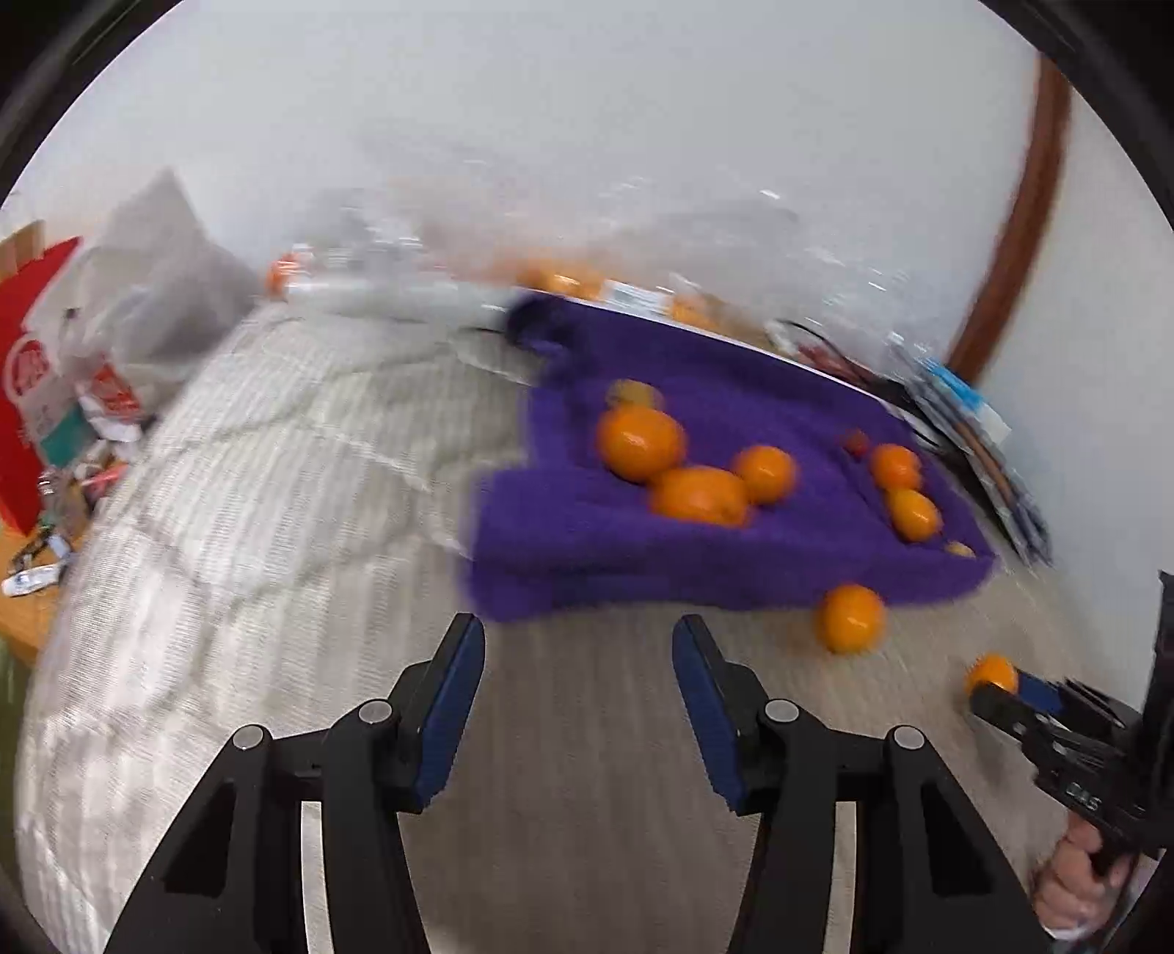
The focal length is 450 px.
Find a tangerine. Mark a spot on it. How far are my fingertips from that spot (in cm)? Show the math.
Where the fingertips would meet: at (579, 626), depth ~ 13.1 cm
Tangerine: at (637, 442), depth ~ 20.6 cm
Forward = object depth - fingertip depth = 20.6 - 13.1 = 7.5 cm
Right of the fingertips ~ 2.7 cm
Down from the fingertips ~ -6.5 cm
Distance = sqrt(forward**2 + right**2 + down**2) = sqrt(7.5**2 + 2.7**2 + (-6.5)**2) = 10.3 cm
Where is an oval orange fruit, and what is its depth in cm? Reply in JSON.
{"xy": [768, 472], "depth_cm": 22.2}
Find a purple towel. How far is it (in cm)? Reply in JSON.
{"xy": [564, 534], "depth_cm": 14.5}
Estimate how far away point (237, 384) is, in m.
0.20
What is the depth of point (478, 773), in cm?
11.6
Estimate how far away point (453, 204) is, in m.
0.36
